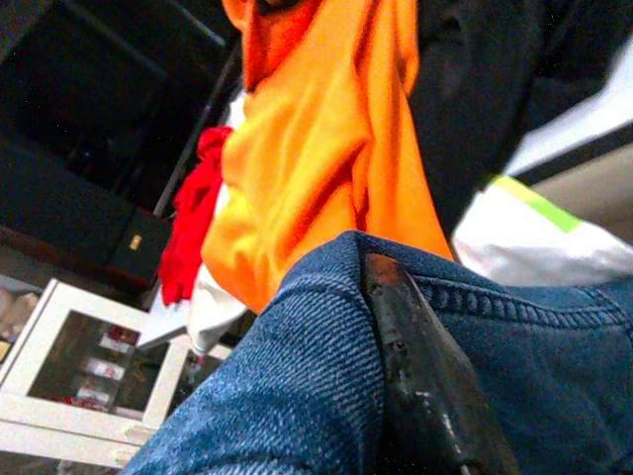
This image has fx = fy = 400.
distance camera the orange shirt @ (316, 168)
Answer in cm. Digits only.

23.6

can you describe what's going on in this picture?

it's a tilted, close-up view of a room with several pieces of fabric or clothing, including bright orange, red, black and white ones. blue denim with a dark, shiny object against it fills the bottom of the frame. a white cabinet with glass panes is in the lower left, and there's a big dark surface above it.

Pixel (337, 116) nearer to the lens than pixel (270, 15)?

yep

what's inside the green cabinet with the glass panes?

the cabinet with glass panes is white, not green, and there are some pale and reddish items behind the glass.

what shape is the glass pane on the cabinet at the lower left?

it's roughly rectangular, though it looks slanted because the camera is tilted.

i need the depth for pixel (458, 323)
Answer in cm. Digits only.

10.6

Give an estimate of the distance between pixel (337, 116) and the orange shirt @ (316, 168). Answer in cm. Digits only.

3.2

